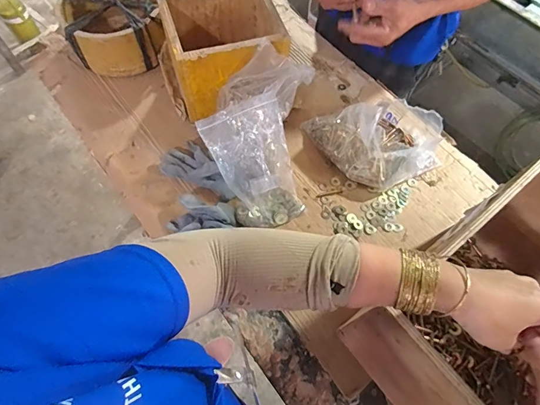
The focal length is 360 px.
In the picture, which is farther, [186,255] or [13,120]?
[13,120]

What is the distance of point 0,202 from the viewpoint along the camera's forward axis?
1.60 m

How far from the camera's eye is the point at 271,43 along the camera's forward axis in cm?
65.4

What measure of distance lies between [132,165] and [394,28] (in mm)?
558

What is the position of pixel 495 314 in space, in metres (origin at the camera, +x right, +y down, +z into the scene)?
(0.185, 0.092, 0.297)

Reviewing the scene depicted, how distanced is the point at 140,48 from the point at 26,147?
51.57 inches

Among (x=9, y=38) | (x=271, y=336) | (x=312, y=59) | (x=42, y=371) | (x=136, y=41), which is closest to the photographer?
(x=42, y=371)

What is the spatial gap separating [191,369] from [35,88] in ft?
6.99

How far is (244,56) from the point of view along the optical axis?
26.54 inches

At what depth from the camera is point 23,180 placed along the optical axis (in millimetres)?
1623

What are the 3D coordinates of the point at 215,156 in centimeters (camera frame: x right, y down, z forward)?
(-9.8, -8.4, 65.9)

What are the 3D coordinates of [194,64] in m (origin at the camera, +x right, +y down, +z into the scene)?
(-0.133, -0.244, 0.642)

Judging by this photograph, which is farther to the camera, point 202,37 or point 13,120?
point 13,120

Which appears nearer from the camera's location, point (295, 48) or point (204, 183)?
point (204, 183)

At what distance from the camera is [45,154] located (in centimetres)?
174.6

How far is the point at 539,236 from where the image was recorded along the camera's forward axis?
0.56 metres

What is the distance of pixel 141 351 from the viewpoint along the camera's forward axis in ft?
0.80

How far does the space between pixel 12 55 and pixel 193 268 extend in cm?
222.6

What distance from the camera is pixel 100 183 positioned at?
1.67 metres

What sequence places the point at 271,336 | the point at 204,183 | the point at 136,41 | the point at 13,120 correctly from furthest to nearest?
1. the point at 13,120
2. the point at 136,41
3. the point at 204,183
4. the point at 271,336

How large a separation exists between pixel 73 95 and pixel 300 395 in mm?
770

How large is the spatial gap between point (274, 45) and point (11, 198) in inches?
59.26

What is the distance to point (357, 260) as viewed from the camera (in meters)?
0.31
